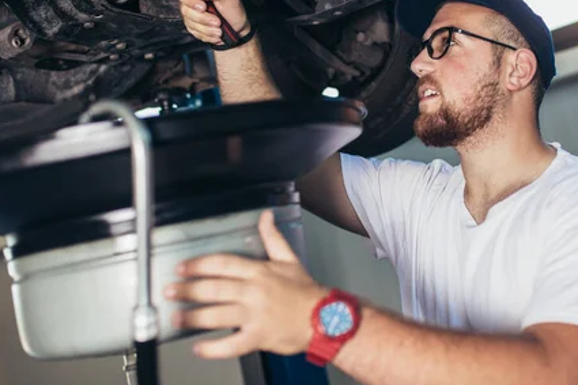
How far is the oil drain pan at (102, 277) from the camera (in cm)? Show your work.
Edge pixels: (16, 315), (302, 255)
Physical span ≈ 29.1 cm
Span in pixels = sqrt((302 - 16)^2 + (315 - 255)^2) = 292 px
Focal length ≈ 630 px
Depth = focal length * physical span / span in pixels = 630 * 29.1 / 292 = 62.8 cm
